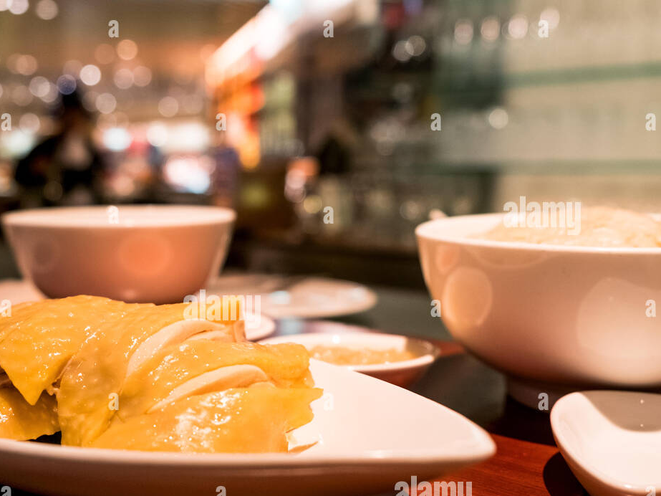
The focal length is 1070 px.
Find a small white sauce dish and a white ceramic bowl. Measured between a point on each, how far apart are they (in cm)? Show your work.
Small white sauce dish: at (373, 342), depth ≈ 53.7 cm
White ceramic bowl: at (120, 250), depth ≈ 58.6 cm
Difference in the image plane ≈ 14.1 cm
Depth difference = 58.6 - 53.7 = 4.9 cm
Distance = √(difference in the image plane² + depth difference²) = √(14.1² + 4.9²) = 14.9 cm
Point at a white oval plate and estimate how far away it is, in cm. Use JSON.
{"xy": [177, 481], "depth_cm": 32.1}
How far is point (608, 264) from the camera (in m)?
0.421
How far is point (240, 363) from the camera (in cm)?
36.8
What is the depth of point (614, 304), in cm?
42.8
